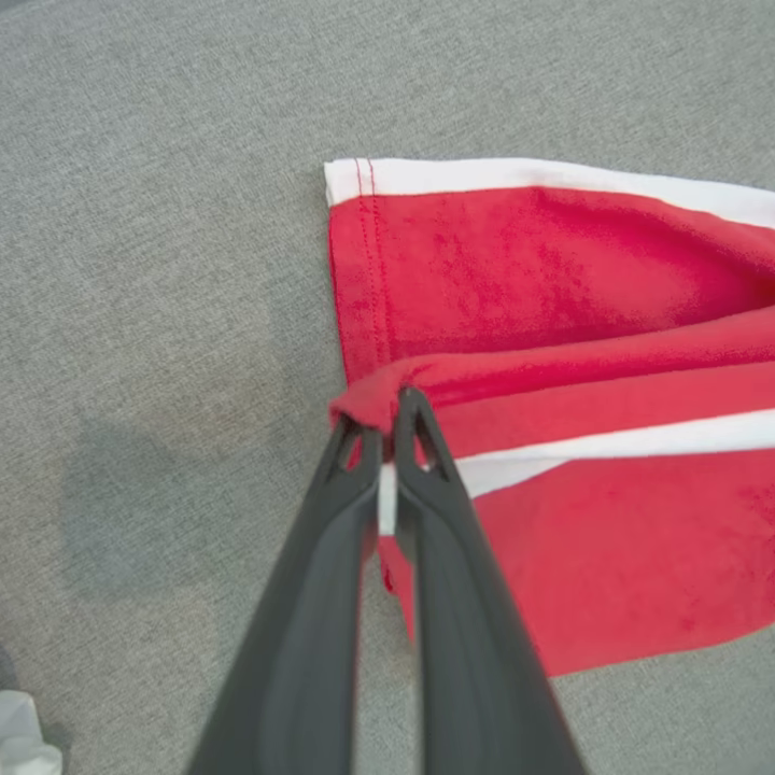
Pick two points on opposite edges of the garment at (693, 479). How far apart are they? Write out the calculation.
Real size ≈ 20.2 cm
Opposite edges: (693, 181), (693, 647)
Apparent size = 647 − 181 = 466 px
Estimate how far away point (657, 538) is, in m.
0.216
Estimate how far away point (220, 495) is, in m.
0.186
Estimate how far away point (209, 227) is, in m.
0.189
